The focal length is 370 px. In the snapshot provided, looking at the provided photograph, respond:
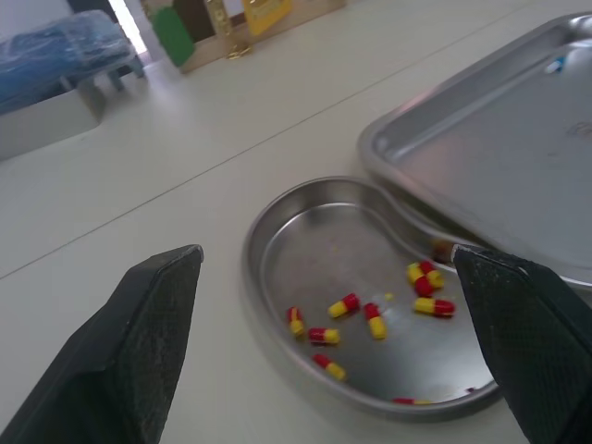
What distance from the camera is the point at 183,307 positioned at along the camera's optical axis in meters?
0.086

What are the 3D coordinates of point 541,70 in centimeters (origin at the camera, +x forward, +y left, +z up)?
(33.7, -22.3, 13.8)

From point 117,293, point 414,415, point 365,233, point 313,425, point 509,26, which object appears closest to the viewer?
point 117,293

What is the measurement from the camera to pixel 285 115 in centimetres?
38.7

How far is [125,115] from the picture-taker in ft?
1.623

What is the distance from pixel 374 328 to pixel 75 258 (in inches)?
10.00

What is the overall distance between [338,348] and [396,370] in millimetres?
32

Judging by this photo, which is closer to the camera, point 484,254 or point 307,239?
point 484,254

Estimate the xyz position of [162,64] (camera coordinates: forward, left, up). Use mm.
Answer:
(604, 234, 260)

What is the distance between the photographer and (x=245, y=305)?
224 millimetres

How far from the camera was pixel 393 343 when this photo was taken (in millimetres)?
188

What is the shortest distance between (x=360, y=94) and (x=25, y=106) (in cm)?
39.1

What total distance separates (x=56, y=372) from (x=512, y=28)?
0.499m

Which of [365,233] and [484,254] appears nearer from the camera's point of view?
[484,254]

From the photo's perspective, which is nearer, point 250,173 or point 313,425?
point 313,425

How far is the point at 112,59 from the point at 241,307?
39.2 centimetres

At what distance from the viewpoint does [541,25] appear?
0.359 m

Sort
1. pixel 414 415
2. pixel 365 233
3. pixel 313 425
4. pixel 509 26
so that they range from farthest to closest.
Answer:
pixel 509 26 → pixel 365 233 → pixel 313 425 → pixel 414 415

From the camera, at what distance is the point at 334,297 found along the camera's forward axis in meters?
0.216

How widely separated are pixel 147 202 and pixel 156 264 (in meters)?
0.281

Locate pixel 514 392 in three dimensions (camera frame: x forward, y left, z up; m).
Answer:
(0.075, -0.045, -0.036)

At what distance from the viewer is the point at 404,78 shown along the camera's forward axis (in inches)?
14.95

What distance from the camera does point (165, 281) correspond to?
0.074 m
